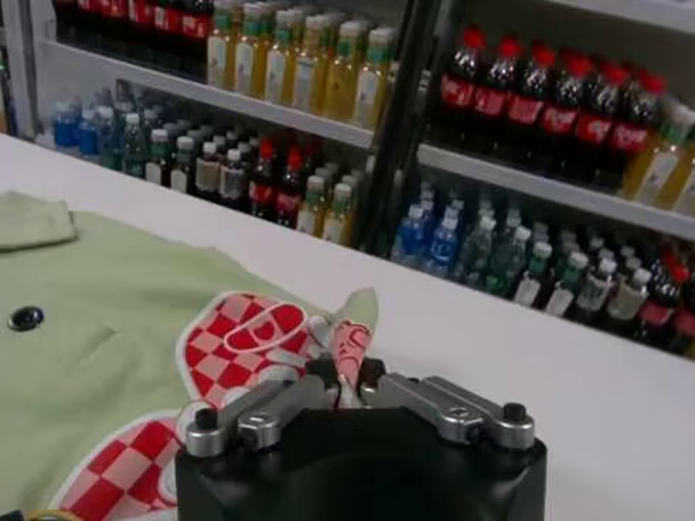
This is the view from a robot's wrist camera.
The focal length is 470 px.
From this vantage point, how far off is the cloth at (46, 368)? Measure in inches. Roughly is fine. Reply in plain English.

Looking through the camera, the cloth at (46, 368) is about 8in away.

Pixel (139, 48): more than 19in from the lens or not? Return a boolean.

true

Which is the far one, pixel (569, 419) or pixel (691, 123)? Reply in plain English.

In this photo, of pixel (569, 419) and pixel (691, 123), the more distant one is pixel (691, 123).

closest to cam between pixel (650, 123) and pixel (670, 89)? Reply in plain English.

Of pixel (670, 89) and pixel (650, 123), the one nearer the lens is pixel (650, 123).

